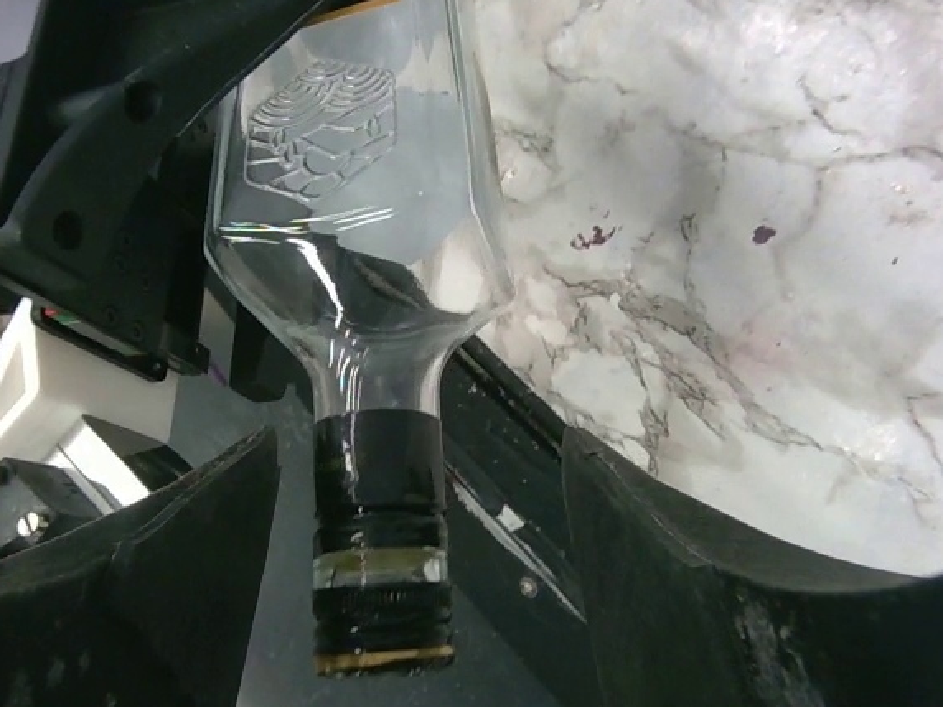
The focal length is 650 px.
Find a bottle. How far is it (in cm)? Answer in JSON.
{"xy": [356, 224], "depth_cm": 13.6}
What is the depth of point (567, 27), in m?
0.329
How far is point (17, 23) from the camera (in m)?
0.633
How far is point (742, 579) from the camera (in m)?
0.062
